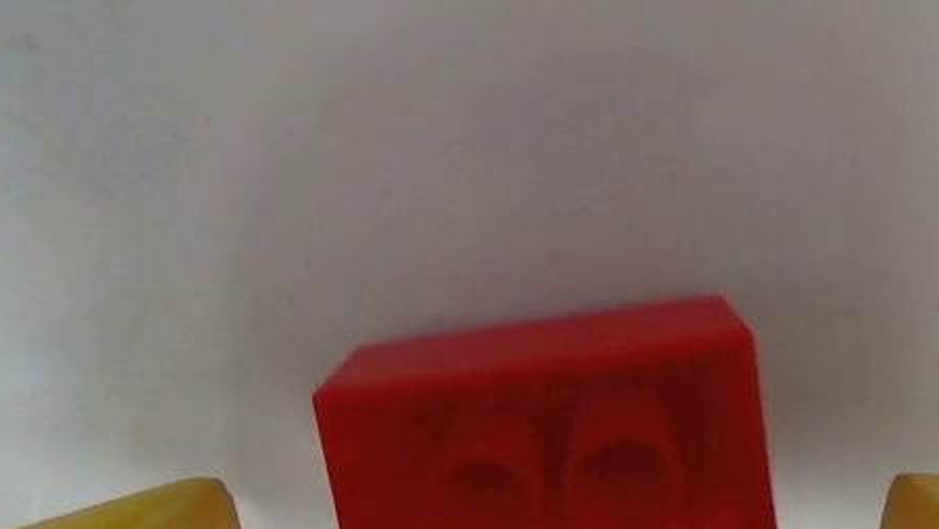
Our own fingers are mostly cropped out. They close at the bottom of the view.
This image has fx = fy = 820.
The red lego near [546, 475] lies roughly 0.8 cm from the fingertips.
